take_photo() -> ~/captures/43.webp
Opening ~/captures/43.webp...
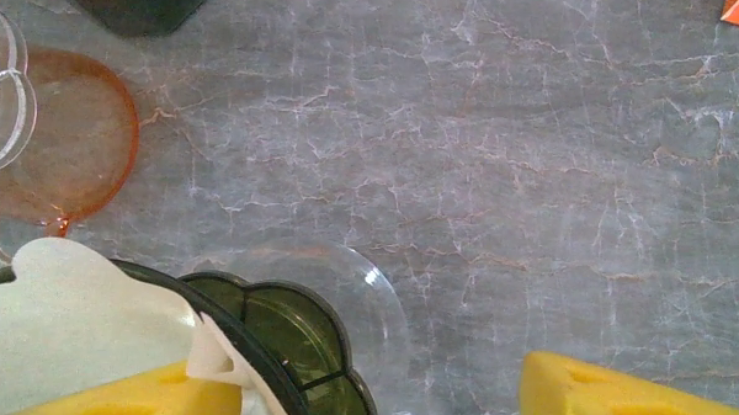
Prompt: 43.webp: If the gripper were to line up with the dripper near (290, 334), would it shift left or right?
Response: left

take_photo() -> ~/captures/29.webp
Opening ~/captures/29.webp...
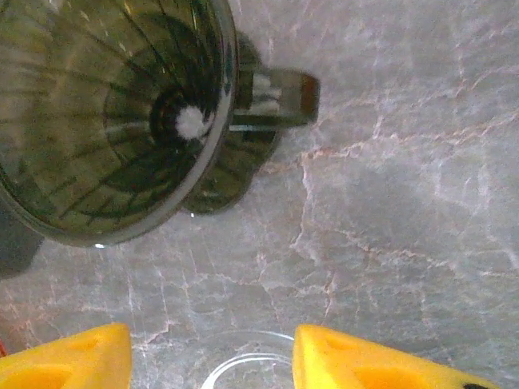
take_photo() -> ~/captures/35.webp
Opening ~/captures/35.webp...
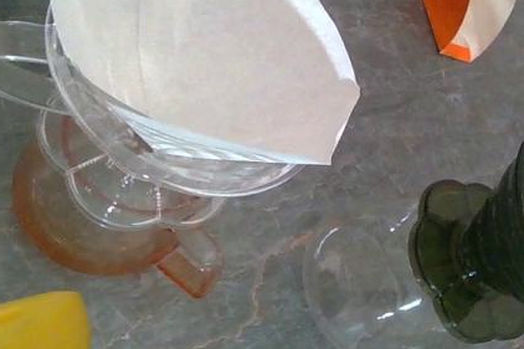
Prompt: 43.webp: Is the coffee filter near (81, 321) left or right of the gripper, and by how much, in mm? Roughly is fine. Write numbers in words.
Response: sixty-two millimetres left

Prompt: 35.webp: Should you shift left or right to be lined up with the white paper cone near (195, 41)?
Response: left

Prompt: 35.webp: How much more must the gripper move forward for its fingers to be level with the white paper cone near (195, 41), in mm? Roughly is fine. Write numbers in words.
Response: eighty-nine millimetres

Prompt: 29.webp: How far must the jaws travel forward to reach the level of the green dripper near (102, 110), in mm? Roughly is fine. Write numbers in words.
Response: one hundred three millimetres

